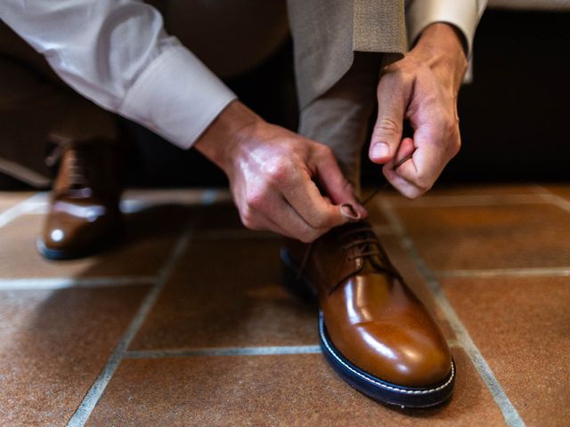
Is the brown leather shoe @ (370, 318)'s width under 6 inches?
Yes.
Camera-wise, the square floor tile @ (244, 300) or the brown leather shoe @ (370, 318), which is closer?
brown leather shoe
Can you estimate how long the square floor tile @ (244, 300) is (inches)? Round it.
11
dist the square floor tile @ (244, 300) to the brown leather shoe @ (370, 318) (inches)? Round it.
7
